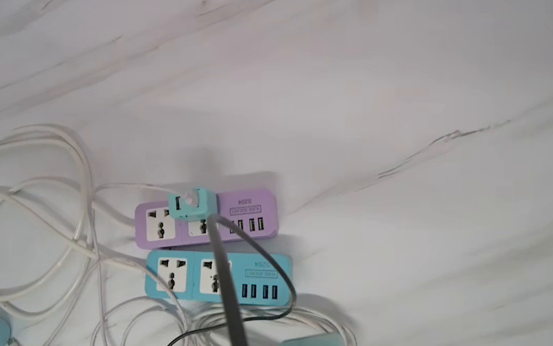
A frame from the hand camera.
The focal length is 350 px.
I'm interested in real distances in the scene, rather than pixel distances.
range the spot at pixel (x=245, y=122) to the spot at pixel (x=158, y=210) = 6 in
camera-nearest of the spot at pixel (x=242, y=232) and the spot at pixel (x=245, y=122) = the spot at pixel (x=242, y=232)
the spot at pixel (x=204, y=304) camera range = 15 in
camera range to the spot at pixel (x=255, y=190) = 15 in
measured depth of the spot at pixel (x=158, y=210) = 15 in
distance from camera to the spot at pixel (x=13, y=243) = 17 in
the spot at pixel (x=170, y=17) camera depth = 19 in
